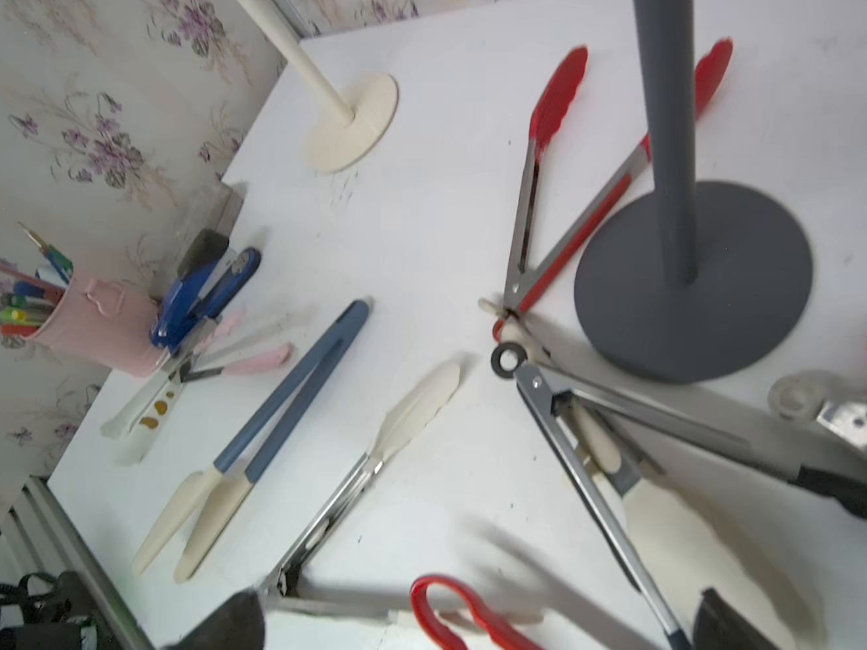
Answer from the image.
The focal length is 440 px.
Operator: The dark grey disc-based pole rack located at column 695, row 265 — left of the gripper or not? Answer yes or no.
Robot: no
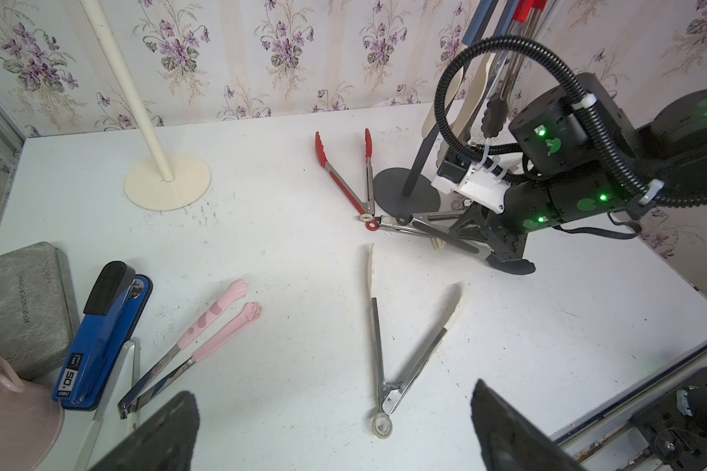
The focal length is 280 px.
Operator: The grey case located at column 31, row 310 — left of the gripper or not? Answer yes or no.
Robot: yes
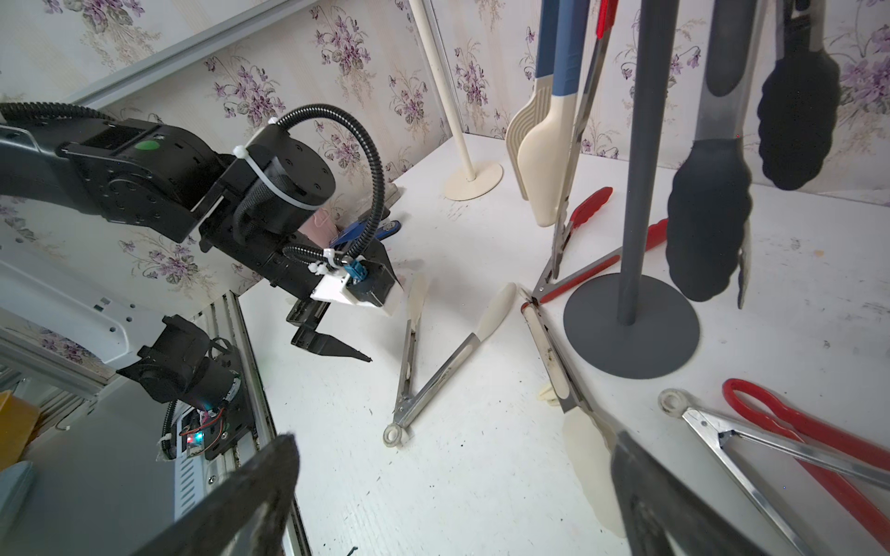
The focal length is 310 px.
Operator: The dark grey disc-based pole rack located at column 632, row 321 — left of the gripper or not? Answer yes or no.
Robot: no
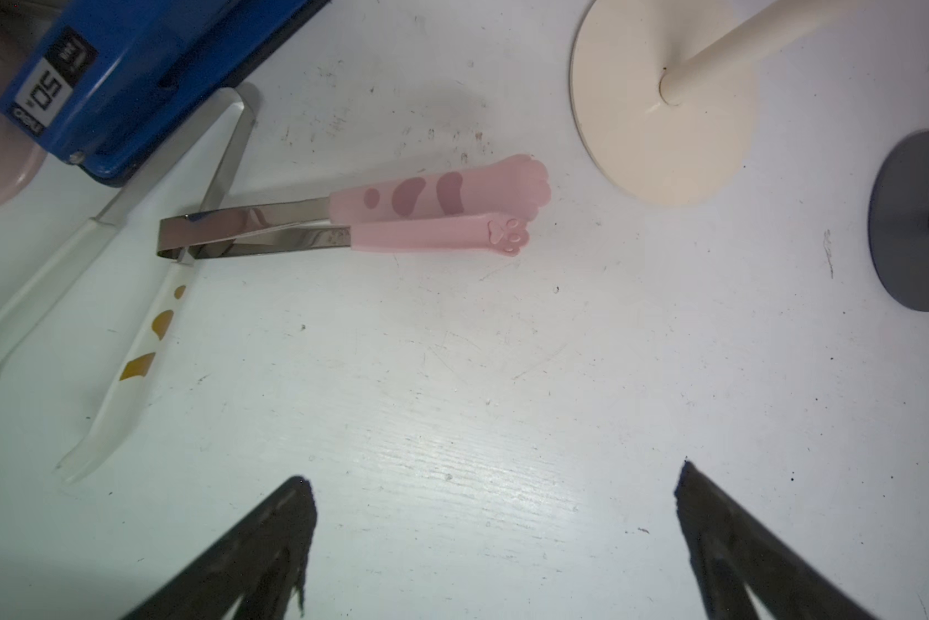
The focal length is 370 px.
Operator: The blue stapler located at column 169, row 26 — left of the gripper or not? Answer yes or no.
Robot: yes
